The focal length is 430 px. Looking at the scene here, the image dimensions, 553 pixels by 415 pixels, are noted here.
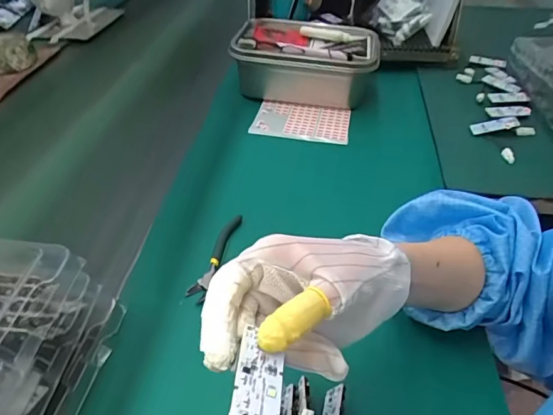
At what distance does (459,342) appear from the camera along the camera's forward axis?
14.97 inches

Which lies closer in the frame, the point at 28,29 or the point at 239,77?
the point at 239,77

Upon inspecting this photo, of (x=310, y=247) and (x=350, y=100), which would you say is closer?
(x=310, y=247)

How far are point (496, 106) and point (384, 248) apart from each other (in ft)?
1.828

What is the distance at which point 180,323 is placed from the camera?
0.413 metres

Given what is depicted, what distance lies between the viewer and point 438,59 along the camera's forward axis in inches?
32.92

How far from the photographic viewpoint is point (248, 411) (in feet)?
0.638

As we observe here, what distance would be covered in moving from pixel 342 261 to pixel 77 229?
69.0cm

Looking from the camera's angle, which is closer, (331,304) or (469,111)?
(331,304)

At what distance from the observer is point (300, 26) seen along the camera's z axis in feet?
2.505

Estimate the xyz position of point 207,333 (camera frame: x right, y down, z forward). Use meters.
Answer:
(-0.035, 0.064, 0.219)

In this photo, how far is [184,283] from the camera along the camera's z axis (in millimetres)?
846

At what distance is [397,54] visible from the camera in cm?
81.7

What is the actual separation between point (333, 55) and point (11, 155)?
574 millimetres

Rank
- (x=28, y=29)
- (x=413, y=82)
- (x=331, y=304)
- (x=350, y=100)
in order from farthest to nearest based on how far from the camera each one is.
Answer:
(x=28, y=29), (x=413, y=82), (x=350, y=100), (x=331, y=304)

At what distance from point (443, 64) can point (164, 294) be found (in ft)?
2.292

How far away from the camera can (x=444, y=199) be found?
0.423 meters

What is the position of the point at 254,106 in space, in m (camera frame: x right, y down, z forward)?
(-0.038, -0.176, 0.760)

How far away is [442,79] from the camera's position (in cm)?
81.3

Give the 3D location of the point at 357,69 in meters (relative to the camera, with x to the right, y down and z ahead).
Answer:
(0.128, -0.216, 0.682)

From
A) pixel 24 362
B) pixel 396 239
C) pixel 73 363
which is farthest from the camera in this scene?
pixel 396 239

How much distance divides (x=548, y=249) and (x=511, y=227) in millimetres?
34

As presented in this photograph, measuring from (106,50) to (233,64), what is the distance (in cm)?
35.9
